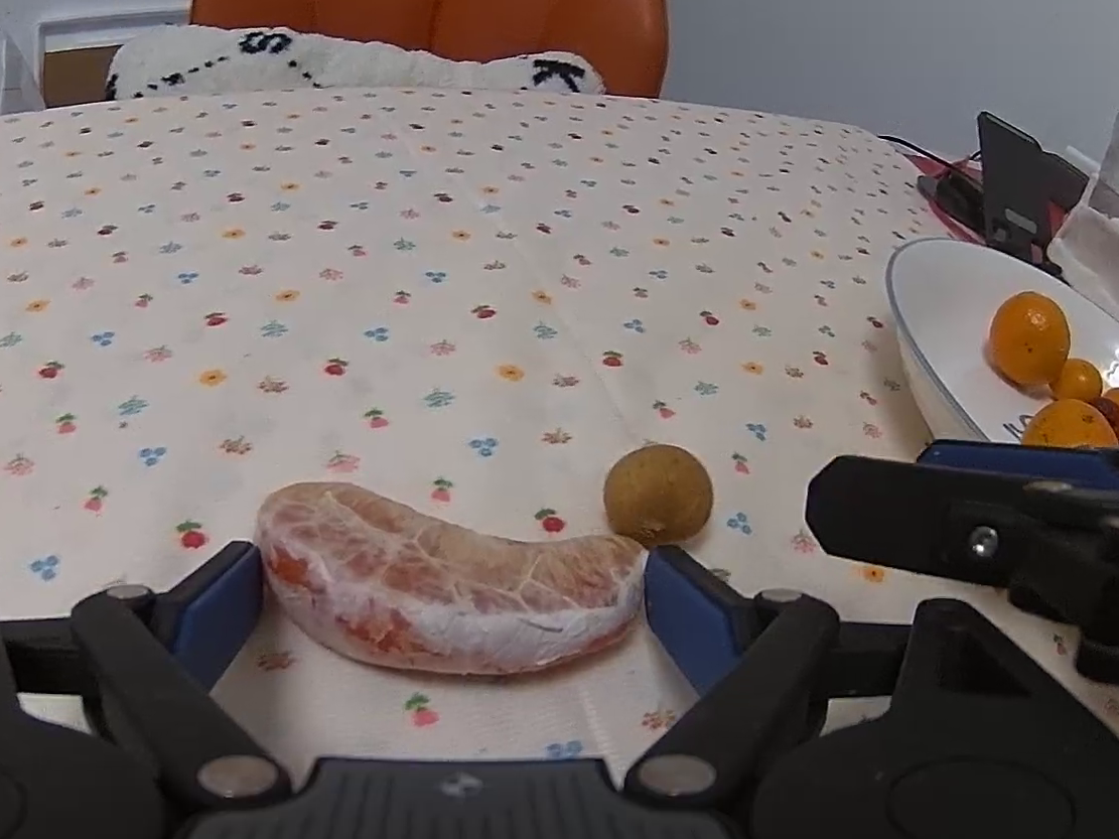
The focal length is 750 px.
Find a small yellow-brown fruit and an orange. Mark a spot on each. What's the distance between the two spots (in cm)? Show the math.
Small yellow-brown fruit: pixel (658, 490), depth ≈ 17.4 cm
Orange: pixel (1027, 335), depth ≈ 24.2 cm
Difference across the image ≈ 19.0 cm
Depth difference = 24.2 − 17.4 = 6.8 cm
Total distance = √(difference across the image² + depth difference²) = √(19.0² + 6.8²) = 20.2 cm
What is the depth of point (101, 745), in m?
0.059
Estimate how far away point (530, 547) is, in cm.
14.9
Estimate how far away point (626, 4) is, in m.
0.620
